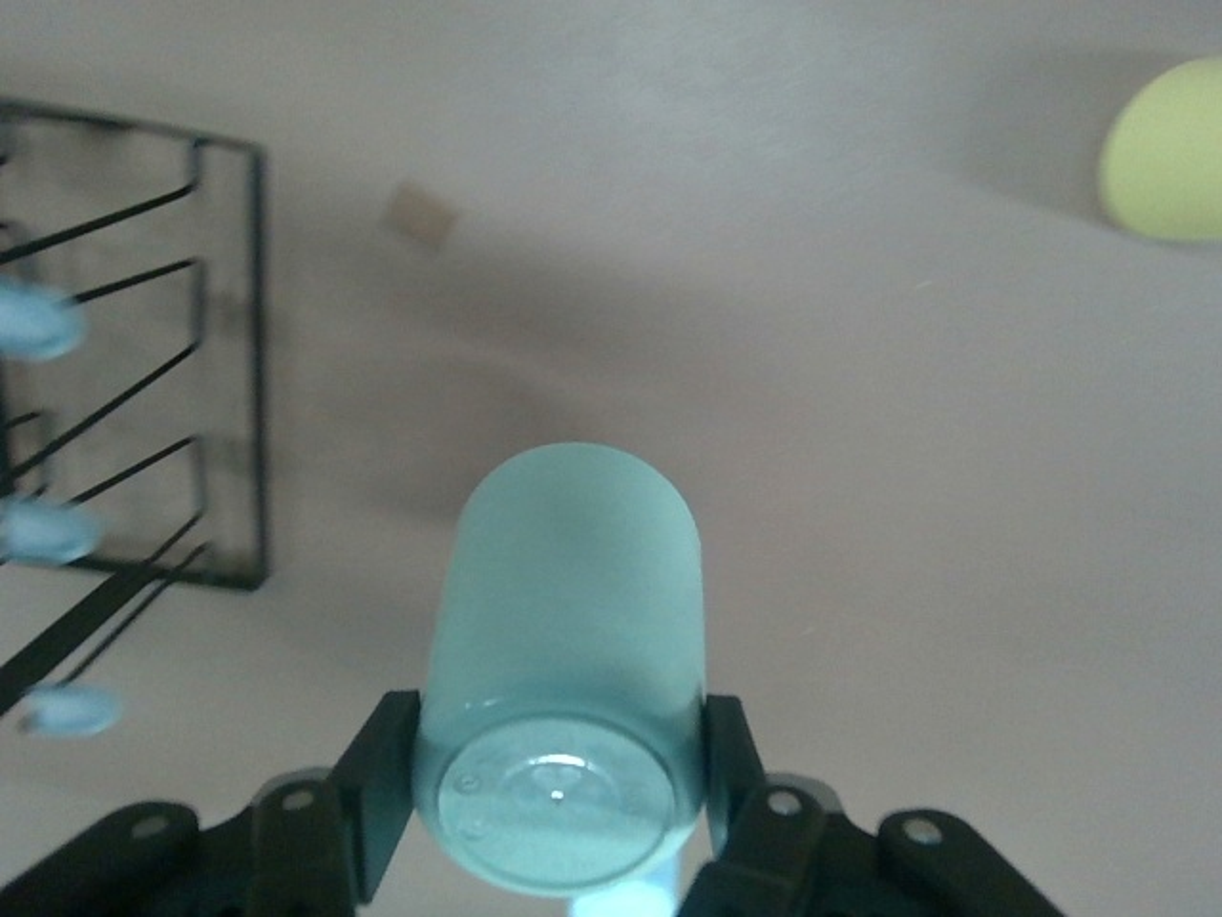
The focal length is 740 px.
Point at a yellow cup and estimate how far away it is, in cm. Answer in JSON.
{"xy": [1159, 163], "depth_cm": 30.6}
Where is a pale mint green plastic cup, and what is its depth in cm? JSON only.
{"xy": [558, 774], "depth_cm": 13.2}
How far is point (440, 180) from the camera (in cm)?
33.0
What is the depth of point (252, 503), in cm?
38.9
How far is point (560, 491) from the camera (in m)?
0.181
